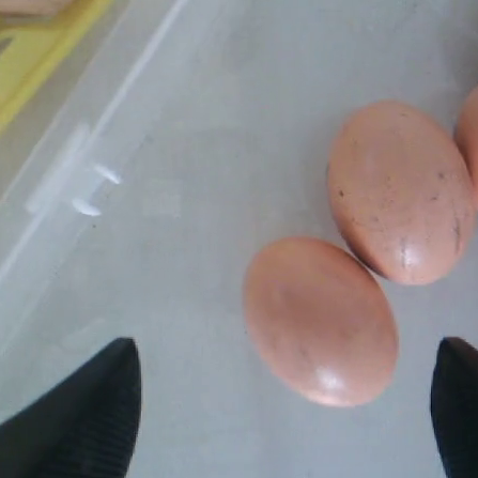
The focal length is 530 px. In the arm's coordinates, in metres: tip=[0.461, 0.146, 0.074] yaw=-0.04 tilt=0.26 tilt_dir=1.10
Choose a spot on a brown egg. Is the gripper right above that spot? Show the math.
Brown egg: pixel (320, 320)
Where the gripper would land: (278, 335)
Gap right in the image ≈ 0.012 m
Gap up in the image ≈ 0.004 m
Image right, in the arm's axes = (cos(yaw), sin(yaw)) = (cos(-0.04), sin(-0.04)) = (0.999, -0.040)
Image up, in the arm's axes = (-sin(yaw), cos(yaw)) = (0.040, 0.999)
Move = gap right × image right + gap up × image up = 0.012 × (0.999, -0.040) + 0.004 × (0.040, 0.999) = (0.012, 0.004) m
Target = tip + move = (0.461, 0.146) + (0.012, 0.004) = (0.473, 0.150) m
Distance to move = √(0.012² + 0.004²) = 0.013 m
Lined up (within 0.02 m)? 0.013 < 0.02, so yes
